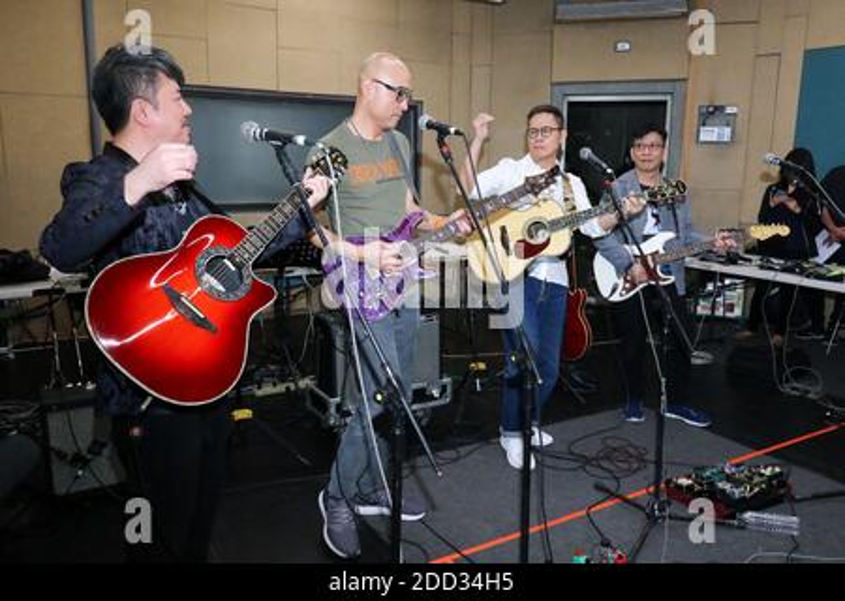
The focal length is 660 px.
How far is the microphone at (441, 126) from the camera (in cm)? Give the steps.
Edge pixels: (418, 122), (463, 132)
Actual size across the view: about 14.9 cm
Size in pixels = sqrt((463 - 418)^2 + (132 - 122)^2) = 46 px
Distance = focal length * actual size / size in pixels = 660 * 14.9 / 46 = 213.8 cm
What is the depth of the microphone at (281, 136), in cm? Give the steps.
Edge pixels: (240, 126), (321, 147)
Actual size across the view: about 21.6 cm
Size in pixels = sqrt((321 - 240)^2 + (147 - 126)^2) = 84 px
Distance = focal length * actual size / size in pixels = 660 * 21.6 / 84 = 169.7 cm
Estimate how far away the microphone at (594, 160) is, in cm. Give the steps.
Edge pixels: (583, 146), (611, 173)
Actual size across the view: about 14.9 cm
Size in pixels = sqrt((611 - 583)^2 + (173 - 146)^2) = 39 px
Distance = focal length * actual size / size in pixels = 660 * 14.9 / 39 = 252.2 cm
